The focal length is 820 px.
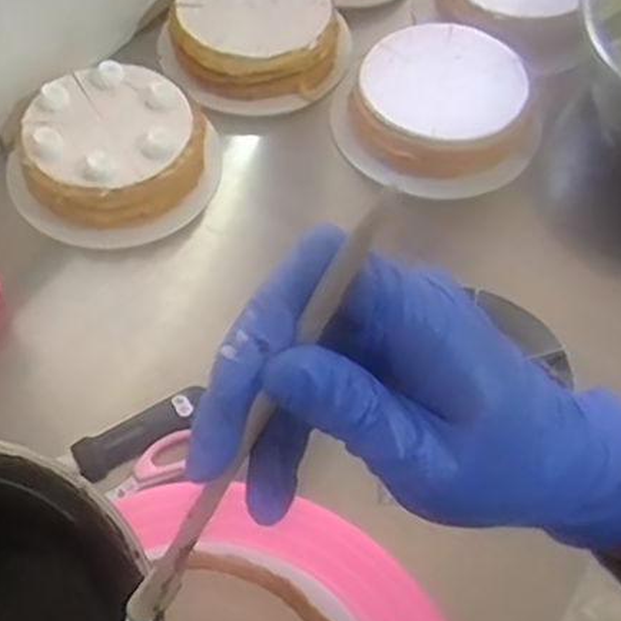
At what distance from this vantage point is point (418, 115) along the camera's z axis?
2.596 feet

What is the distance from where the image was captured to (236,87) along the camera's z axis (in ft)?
2.814

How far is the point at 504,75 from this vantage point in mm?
811

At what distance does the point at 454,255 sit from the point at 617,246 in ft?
0.588

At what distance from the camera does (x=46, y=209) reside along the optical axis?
30.10 inches

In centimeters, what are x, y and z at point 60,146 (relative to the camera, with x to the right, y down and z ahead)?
(-23.5, -15.3, 75.6)

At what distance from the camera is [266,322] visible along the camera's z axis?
0.208 metres

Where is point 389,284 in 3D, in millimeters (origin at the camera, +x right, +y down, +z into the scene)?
(20, -7, 213)

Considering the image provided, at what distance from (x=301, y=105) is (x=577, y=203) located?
0.981 feet

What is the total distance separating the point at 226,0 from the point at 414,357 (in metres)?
0.759

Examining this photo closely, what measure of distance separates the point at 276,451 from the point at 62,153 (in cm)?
59.0

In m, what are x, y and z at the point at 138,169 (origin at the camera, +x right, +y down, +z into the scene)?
(-0.160, -0.129, 0.748)

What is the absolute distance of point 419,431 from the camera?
0.216m

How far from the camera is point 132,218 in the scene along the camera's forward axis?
0.760 meters

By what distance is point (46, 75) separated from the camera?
2.673 ft

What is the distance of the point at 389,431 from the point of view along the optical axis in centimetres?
21.2

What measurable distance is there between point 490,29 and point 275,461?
29.71 inches
